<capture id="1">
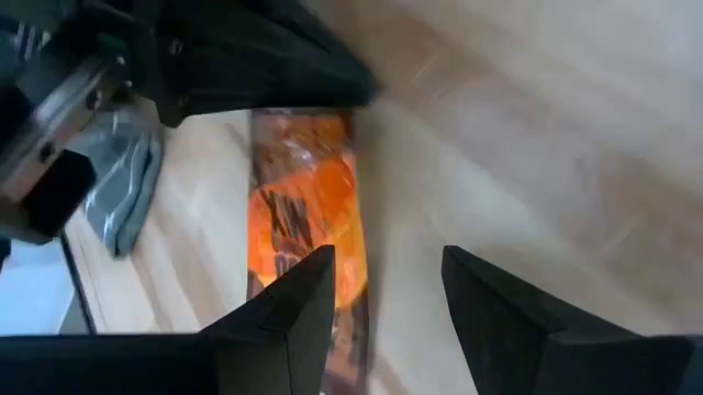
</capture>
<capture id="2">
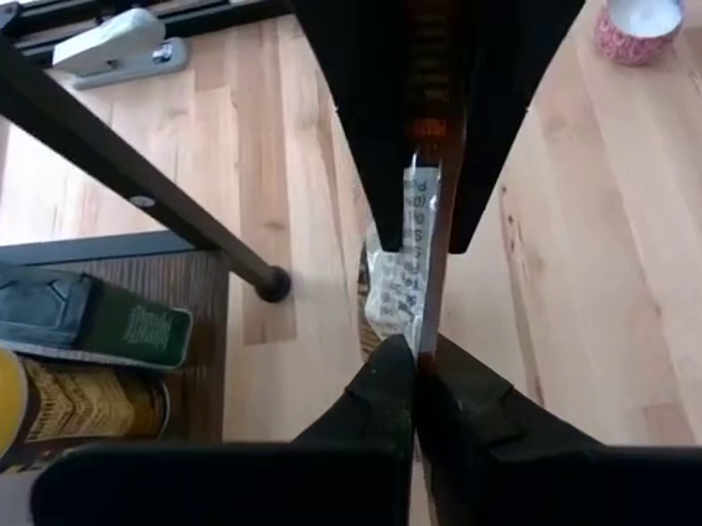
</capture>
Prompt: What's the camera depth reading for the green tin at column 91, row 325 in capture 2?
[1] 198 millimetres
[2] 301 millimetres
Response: 1

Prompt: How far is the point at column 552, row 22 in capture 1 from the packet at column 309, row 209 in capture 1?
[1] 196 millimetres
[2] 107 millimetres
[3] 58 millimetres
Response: 2

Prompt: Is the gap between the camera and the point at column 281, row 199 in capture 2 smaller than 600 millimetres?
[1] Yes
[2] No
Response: 1

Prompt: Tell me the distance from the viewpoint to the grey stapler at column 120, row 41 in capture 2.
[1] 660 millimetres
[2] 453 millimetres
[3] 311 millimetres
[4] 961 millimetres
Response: 2

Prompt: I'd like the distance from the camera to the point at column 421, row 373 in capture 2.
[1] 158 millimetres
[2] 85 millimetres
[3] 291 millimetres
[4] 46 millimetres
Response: 2

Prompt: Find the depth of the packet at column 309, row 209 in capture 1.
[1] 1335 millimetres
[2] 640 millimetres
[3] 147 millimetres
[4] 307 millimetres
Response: 3

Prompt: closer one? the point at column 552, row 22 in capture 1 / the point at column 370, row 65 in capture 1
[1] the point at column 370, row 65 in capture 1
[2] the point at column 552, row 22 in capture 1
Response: 2

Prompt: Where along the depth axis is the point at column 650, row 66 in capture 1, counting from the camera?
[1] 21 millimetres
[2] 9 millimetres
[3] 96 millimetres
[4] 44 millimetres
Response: 3

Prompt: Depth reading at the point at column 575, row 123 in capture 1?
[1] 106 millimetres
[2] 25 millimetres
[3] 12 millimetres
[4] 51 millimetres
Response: 1

